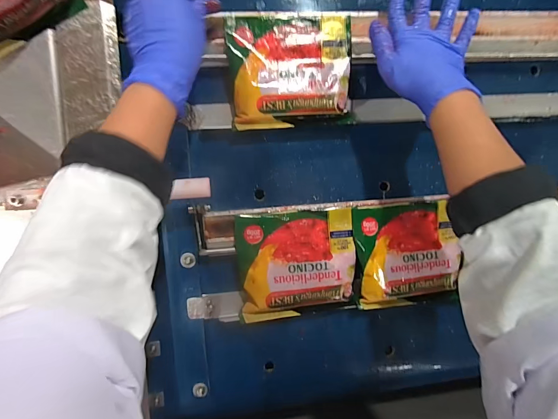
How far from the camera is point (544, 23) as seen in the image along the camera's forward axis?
0.456 m

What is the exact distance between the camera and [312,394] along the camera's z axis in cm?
46.6

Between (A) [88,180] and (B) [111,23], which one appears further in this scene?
(B) [111,23]

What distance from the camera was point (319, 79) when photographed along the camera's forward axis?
1.333ft

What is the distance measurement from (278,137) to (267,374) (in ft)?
1.005

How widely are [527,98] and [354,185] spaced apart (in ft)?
0.919

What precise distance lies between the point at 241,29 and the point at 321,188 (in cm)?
21.2

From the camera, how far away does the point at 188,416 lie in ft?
1.417

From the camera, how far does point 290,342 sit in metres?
0.433

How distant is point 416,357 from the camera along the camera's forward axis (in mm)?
469

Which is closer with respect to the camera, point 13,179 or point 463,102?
point 463,102

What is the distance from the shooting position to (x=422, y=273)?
42.9 cm

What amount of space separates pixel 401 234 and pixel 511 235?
0.526 feet

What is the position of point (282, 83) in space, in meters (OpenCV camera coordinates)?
(0.003, -0.148, 0.399)

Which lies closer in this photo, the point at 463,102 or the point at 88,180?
the point at 88,180

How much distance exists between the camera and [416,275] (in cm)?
42.7

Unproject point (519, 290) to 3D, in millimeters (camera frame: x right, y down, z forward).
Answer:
(186, 63, 260)

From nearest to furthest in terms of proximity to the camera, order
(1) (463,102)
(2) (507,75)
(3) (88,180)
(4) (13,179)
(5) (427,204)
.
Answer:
(3) (88,180), (1) (463,102), (4) (13,179), (5) (427,204), (2) (507,75)

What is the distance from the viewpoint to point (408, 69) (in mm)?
350

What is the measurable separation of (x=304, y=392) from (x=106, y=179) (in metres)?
0.384

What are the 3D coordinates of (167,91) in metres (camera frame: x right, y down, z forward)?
(-0.098, -0.103, 0.295)

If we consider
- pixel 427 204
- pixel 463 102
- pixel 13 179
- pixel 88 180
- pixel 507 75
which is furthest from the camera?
pixel 507 75

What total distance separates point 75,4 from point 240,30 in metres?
0.178
